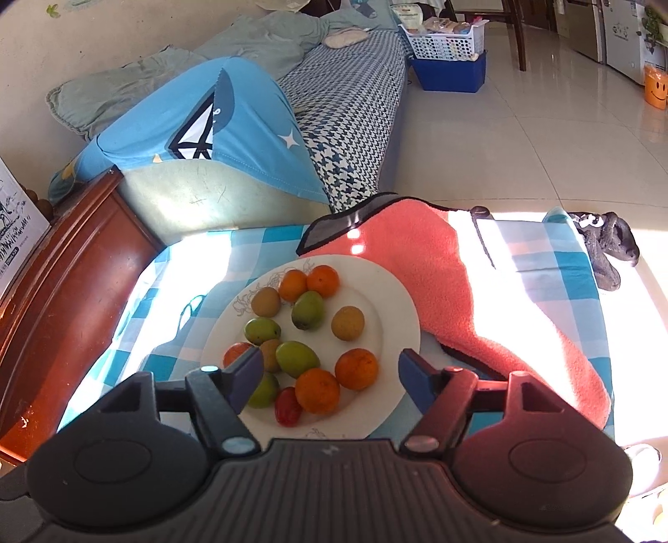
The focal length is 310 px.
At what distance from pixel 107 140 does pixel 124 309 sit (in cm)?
26.9

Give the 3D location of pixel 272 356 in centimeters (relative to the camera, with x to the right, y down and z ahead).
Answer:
(-4.6, 6.1, 24.3)

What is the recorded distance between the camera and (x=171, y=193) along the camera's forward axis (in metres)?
0.407

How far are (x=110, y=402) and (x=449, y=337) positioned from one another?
0.210 metres

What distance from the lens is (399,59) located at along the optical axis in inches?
44.64

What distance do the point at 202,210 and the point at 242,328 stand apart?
0.219 meters

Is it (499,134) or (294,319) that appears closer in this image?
(294,319)

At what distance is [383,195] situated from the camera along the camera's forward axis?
31.7 centimetres

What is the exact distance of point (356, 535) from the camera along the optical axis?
1.36 inches

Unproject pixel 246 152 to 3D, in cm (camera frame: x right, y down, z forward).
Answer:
(-9.5, -14.7, 32.6)

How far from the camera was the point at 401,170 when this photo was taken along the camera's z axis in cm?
99.1

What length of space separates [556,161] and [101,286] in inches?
49.05

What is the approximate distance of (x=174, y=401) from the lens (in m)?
0.079

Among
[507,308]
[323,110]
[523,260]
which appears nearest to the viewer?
[507,308]

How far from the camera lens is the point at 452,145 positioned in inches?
39.49

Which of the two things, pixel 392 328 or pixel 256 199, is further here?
pixel 256 199

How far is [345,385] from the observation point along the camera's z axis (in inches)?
8.36

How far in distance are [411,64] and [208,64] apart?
5.483 ft

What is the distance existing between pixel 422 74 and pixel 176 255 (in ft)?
5.065

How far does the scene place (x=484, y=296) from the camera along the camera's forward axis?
0.205 metres

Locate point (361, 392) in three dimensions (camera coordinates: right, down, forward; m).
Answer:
(0.023, 0.080, 0.215)

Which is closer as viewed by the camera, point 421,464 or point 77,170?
point 421,464

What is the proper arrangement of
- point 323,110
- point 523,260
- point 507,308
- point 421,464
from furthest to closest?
point 323,110 > point 523,260 > point 507,308 > point 421,464
